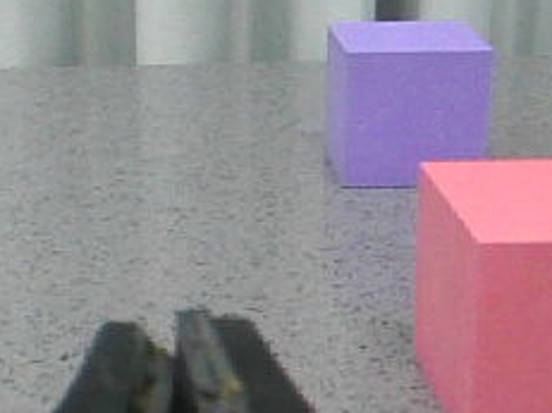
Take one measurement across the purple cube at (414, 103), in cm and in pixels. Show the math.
Real size ≈ 6.6 cm
Edge pixels: (328, 103), (488, 103)
Size in pixels = 488 − 328 = 160 px
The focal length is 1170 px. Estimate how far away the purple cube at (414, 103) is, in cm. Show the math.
Distance = focal length × real size / size in pixels = 1170 × 6.6 / 160 = 48.3 cm
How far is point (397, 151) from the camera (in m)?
0.493
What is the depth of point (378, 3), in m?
0.745
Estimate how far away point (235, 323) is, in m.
0.117
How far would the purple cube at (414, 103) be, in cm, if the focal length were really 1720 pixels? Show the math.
Distance = focal length × real size / size in pixels = 1720 × 6.6 / 160 = 71.0 cm
